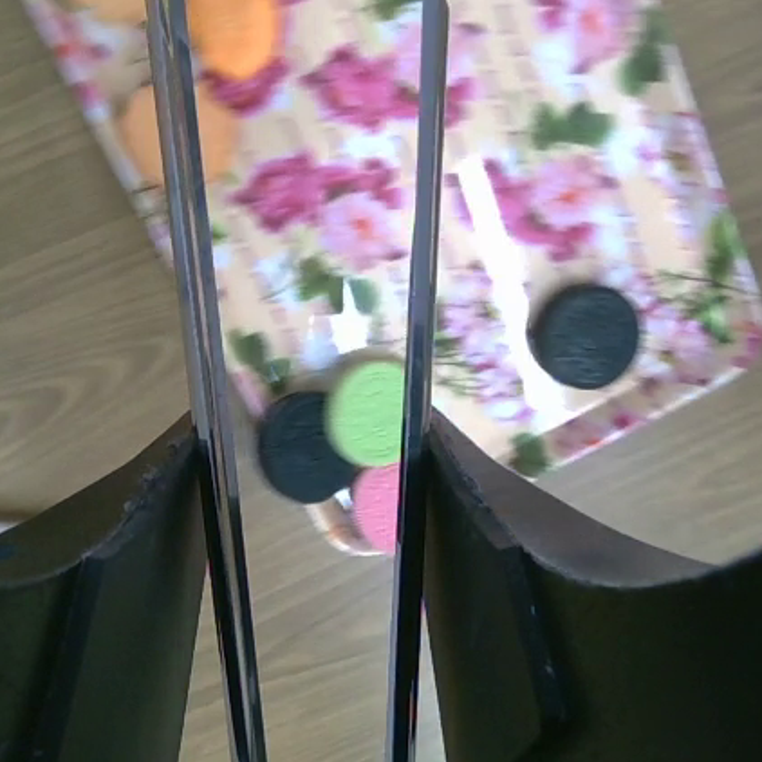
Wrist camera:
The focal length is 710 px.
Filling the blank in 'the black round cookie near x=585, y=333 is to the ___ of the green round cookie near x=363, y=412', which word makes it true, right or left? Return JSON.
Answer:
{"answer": "right"}
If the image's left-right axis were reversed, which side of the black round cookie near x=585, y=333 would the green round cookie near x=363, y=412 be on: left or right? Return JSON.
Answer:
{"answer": "right"}
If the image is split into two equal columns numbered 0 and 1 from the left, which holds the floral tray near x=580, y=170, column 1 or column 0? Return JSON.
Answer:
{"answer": "column 1"}
